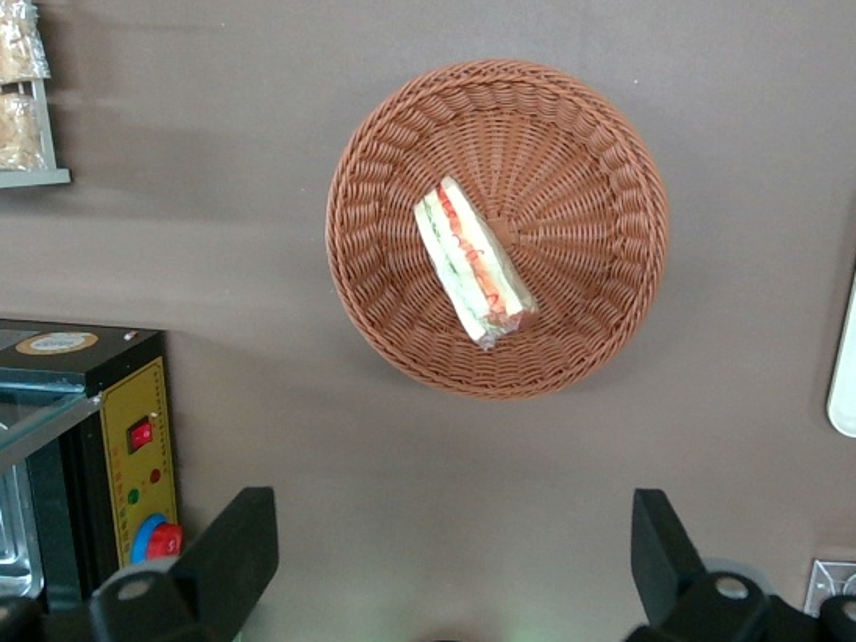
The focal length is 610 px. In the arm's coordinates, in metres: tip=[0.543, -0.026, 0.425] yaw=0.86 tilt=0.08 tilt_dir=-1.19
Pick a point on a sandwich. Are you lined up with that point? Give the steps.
Sandwich: pixel (475, 264)
Where the gripper would land: (501, 272)
Gap right in the image: about -0.021 m
Gap up in the image: about 0.006 m
Image right, in the arm's axes = (cos(yaw), sin(yaw)) = (cos(0.86), sin(0.86)) = (0.652, 0.758)
Image up, in the arm's axes = (-sin(yaw), cos(yaw)) = (-0.758, 0.652)
Move = gap right * image right + gap up * image up = -0.021 * (0.652, 0.758) + 0.006 * (-0.758, 0.652) = (-0.018, -0.012) m
New position = tip + move = (0.543, -0.026) + (-0.018, -0.012) = (0.525, -0.038) m
Distance to move = sqrt((-0.018)^2 + (-0.012)^2) = 0.022 m
Lined up (within 0.02 m)? 0.022 >= 0.02, so no
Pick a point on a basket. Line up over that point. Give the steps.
Basket: pixel (594, 185)
Where the gripper would land: (501, 272)
Gap right in the image: about 0.082 m
Gap up in the image: about 0.063 m
Image right, in the arm's axes = (cos(yaw), sin(yaw)) = (cos(0.86), sin(0.86)) = (0.652, 0.758)
Image up, in the arm's axes = (-sin(yaw), cos(yaw)) = (-0.758, 0.652)
Move = gap right * image right + gap up * image up = 0.082 * (0.652, 0.758) + 0.063 * (-0.758, 0.652) = (0.006, 0.103) m
New position = tip + move = (0.543, -0.026) + (0.006, 0.103) = (0.549, 0.077) m
Distance to move = sqrt(0.006^2 + 0.103^2) = 0.103 m
Lined up already (within 0.02 m)? 0.103 >= 0.02, so no
